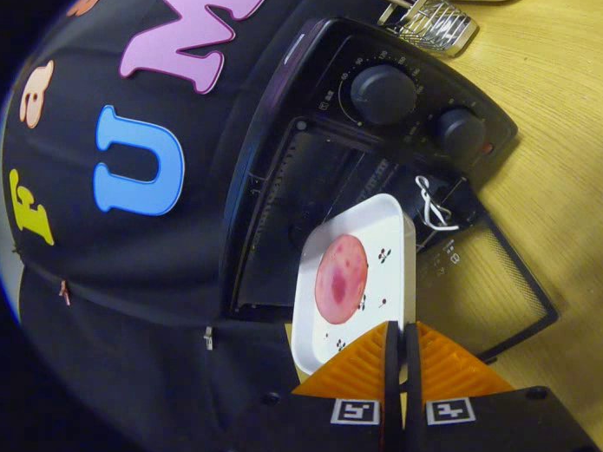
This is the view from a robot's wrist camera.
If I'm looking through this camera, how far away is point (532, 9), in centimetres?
Around 14.8 centimetres
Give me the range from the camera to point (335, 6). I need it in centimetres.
Around 47.3 centimetres
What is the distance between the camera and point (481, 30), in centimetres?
Around 22.8 centimetres
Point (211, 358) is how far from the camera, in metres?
Around 0.814 metres
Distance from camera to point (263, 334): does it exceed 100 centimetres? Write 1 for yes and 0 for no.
0
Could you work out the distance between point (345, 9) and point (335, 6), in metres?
Around 0.027 metres
